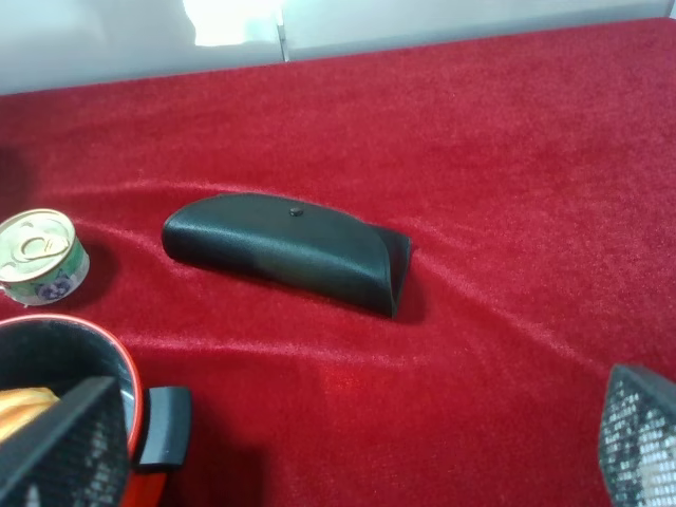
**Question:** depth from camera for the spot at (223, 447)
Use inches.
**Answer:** Around 15.6 in.

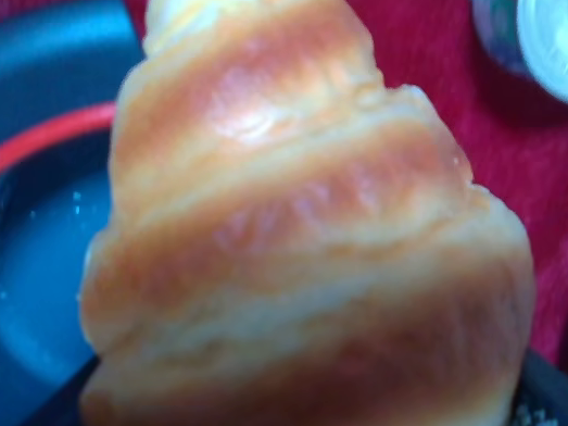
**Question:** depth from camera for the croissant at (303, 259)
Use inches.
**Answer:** Around 3.1 in.

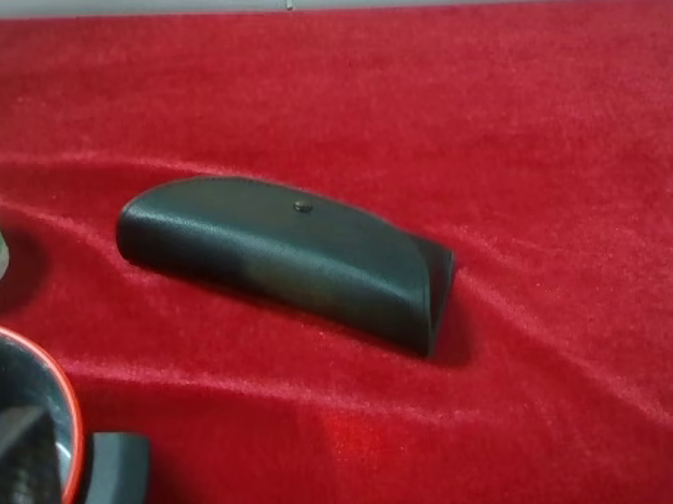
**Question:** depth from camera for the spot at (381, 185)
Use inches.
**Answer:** Around 21.1 in.

